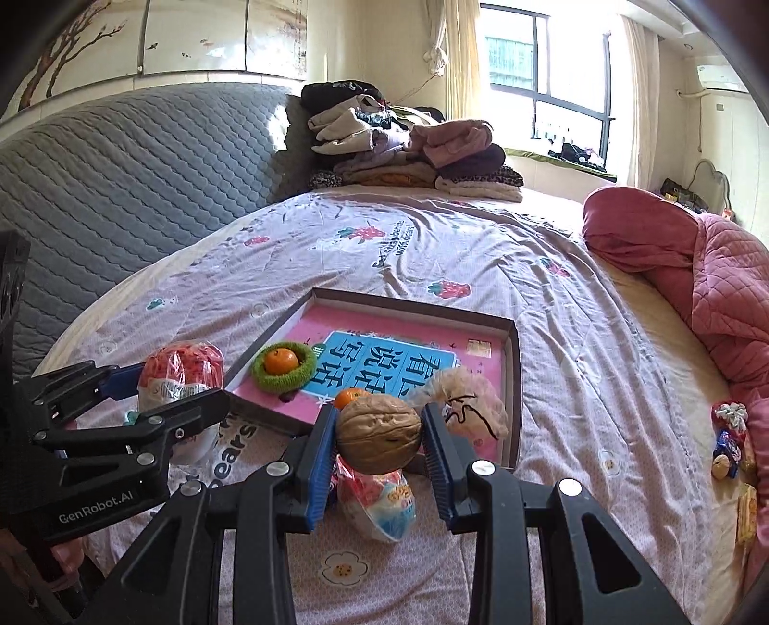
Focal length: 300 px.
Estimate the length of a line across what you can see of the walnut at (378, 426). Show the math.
Physical size ≈ 3.1 cm
Opposite edges: (378, 393), (378, 475)
Size in the image = 475 - 393 = 82 px
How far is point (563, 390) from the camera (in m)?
0.303
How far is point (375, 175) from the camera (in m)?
1.197
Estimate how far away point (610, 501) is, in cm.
18.2
